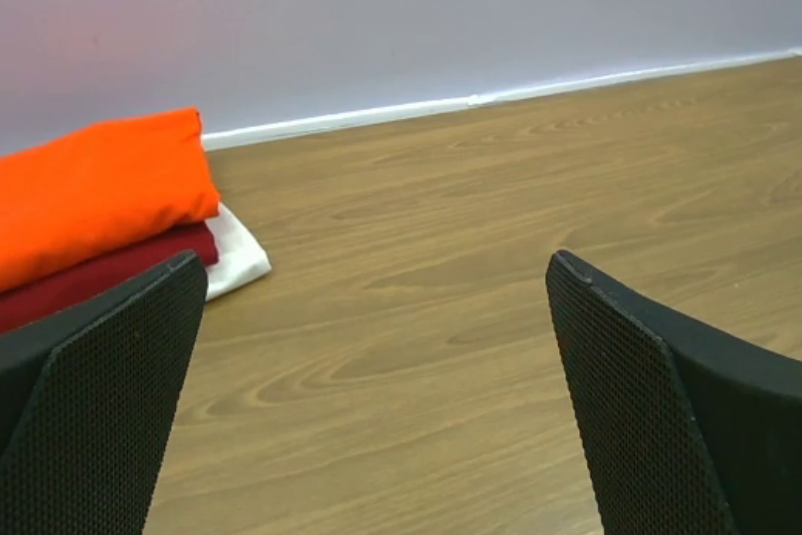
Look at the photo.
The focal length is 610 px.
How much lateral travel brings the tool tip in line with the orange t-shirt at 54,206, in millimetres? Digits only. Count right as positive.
-255
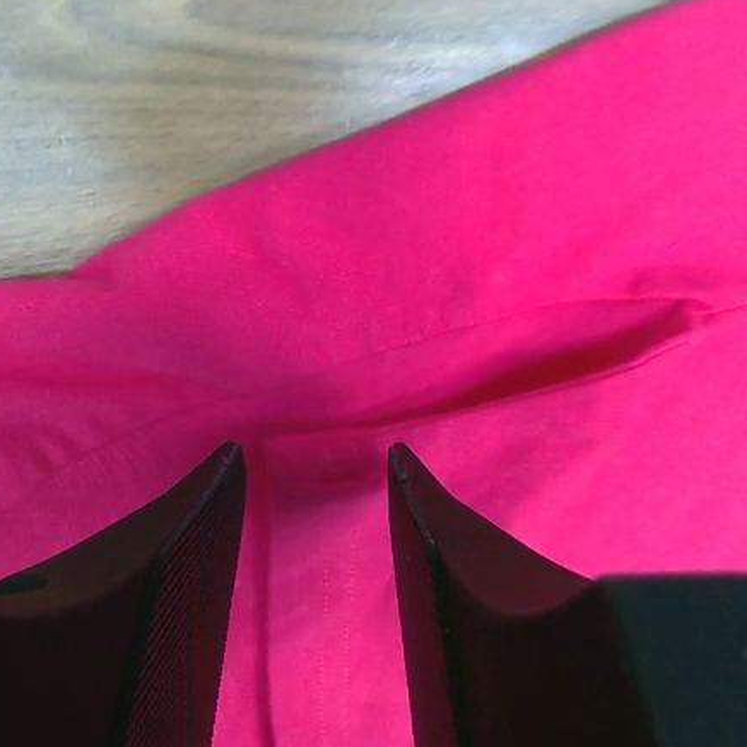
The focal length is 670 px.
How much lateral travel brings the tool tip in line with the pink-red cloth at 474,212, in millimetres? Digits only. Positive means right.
37
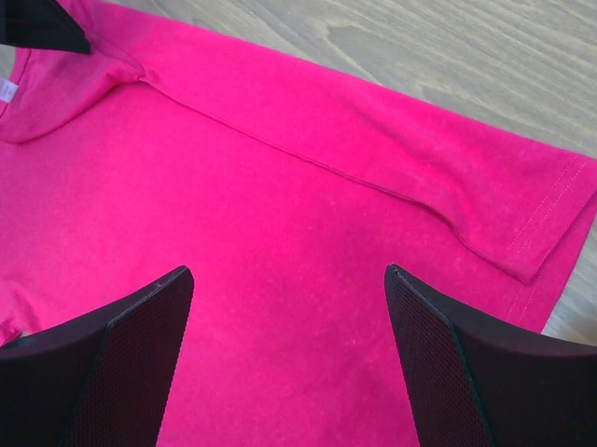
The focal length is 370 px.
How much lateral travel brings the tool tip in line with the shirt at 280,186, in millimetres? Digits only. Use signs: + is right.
-11
